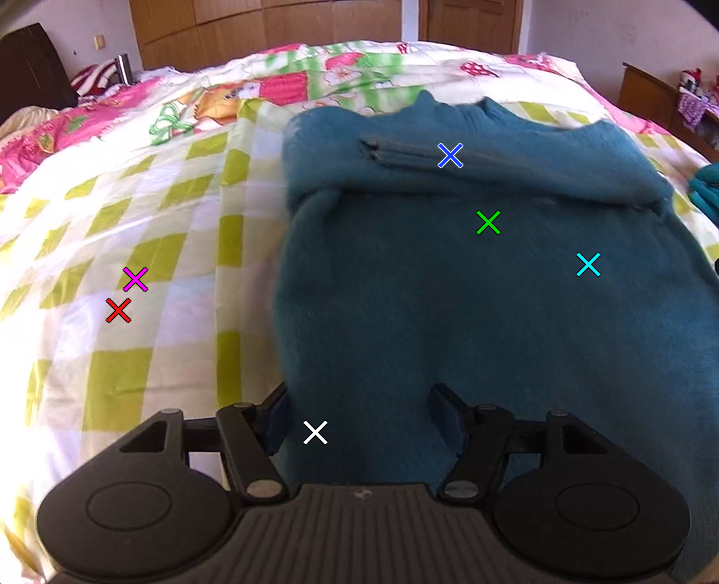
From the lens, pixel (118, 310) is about 19.5cm away.
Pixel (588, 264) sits 20.6cm from the camera.
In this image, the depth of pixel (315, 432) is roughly 14.2cm.
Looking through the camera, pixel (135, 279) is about 21.5cm away.
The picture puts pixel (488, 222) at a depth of 23.4cm.
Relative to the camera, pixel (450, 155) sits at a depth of 24.5cm.
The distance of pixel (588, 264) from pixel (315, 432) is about 21.8cm.
